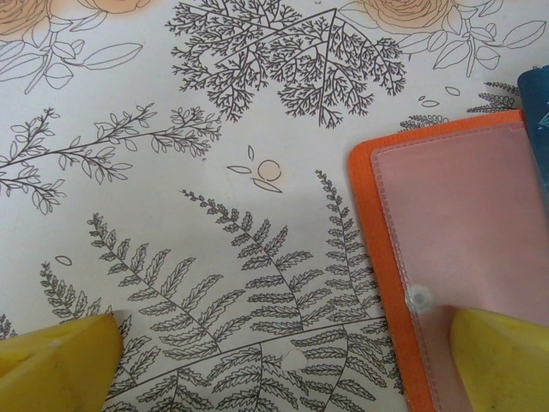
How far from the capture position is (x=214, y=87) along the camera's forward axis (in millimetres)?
114

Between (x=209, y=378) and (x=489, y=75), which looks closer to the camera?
(x=209, y=378)

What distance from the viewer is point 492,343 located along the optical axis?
7.5 cm

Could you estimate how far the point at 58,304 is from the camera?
97 mm

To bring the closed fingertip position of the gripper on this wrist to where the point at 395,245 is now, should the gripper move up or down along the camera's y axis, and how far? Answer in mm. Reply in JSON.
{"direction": "up", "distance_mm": 22}

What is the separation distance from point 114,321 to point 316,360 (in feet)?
0.192

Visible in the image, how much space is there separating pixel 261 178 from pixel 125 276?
0.167 ft

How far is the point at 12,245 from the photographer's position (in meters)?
0.100

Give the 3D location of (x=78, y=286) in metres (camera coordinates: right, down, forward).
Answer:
(-0.059, 0.024, 0.098)

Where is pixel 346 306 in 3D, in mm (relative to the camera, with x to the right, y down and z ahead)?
(21, 30, 101)

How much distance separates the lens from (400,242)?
102mm

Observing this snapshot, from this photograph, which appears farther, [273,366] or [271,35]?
[271,35]

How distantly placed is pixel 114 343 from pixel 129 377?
0.011 m

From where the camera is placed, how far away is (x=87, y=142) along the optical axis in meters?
0.108

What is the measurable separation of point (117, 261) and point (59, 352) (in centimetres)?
3.3

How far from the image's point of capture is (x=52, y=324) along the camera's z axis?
96mm

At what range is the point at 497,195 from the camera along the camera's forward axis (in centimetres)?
10.5

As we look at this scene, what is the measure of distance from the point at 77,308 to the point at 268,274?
0.057 m

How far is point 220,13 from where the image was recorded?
0.396ft

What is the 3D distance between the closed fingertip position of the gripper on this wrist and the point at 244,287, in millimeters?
17

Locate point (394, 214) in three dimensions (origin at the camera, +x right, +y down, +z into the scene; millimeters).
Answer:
(36, 2, 104)

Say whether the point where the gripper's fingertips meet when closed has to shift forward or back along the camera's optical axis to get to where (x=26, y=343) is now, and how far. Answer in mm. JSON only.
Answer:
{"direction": "back", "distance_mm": 19}

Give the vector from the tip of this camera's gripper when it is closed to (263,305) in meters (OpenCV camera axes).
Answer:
(-0.006, -0.005, 0.006)

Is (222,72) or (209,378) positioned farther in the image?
(222,72)

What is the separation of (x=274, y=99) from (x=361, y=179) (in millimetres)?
40
